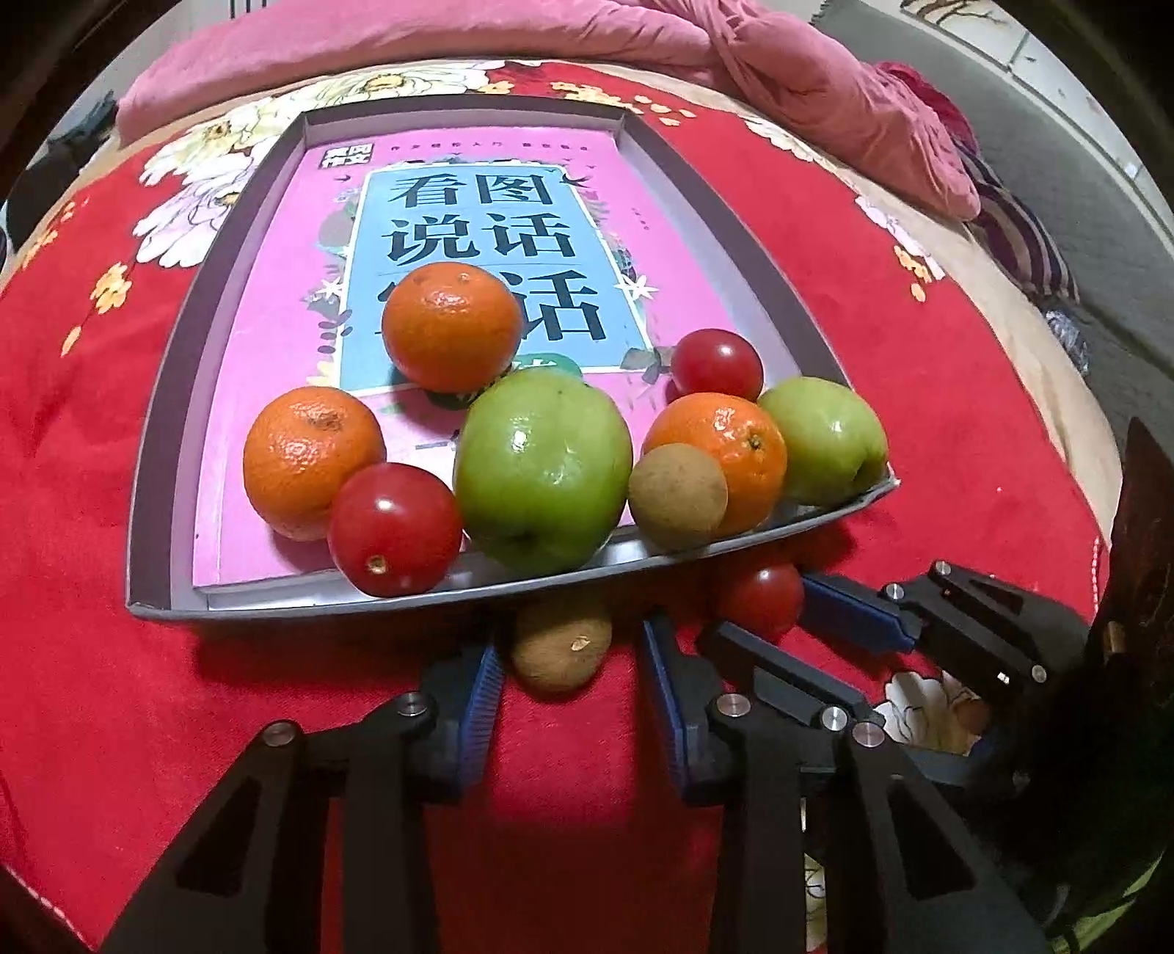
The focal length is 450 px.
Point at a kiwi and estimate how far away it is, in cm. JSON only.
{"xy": [679, 494], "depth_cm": 9.2}
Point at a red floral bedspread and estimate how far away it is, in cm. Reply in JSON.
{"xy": [577, 849], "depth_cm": 9.6}
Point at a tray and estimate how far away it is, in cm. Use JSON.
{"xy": [617, 249], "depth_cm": 18.8}
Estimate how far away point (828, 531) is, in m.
0.15
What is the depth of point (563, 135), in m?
0.23
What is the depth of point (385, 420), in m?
0.13
